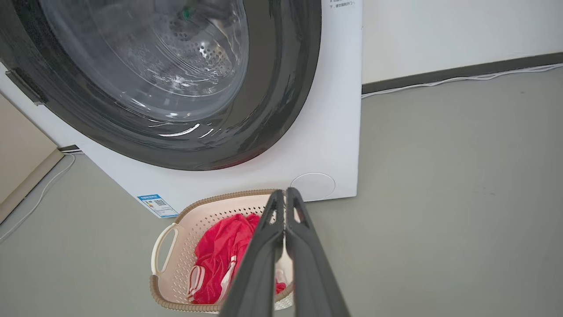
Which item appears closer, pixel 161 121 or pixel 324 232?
pixel 161 121

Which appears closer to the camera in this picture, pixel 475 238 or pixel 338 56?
pixel 338 56

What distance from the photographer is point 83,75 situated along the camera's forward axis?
1.241ft

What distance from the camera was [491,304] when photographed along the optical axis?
1.159 feet

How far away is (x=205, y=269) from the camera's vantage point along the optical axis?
1.611 feet

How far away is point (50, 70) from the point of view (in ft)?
1.129

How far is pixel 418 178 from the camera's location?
563 mm

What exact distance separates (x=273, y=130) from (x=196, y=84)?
0.171m

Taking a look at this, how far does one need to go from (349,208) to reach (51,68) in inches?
26.45

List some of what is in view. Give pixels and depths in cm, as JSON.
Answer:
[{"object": "basket", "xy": [193, 222], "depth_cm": 52.6}]

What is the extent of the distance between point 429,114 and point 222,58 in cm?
66.9

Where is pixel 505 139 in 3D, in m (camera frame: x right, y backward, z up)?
(0.586, -0.548, 0.097)

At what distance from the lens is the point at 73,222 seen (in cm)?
87.8

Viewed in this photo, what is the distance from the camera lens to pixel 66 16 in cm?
31.9

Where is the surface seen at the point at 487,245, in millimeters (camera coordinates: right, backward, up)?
(404, -413, -138)

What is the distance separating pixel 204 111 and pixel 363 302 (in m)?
0.488

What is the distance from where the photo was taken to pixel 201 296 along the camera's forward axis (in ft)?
1.458

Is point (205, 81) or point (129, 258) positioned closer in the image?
point (205, 81)
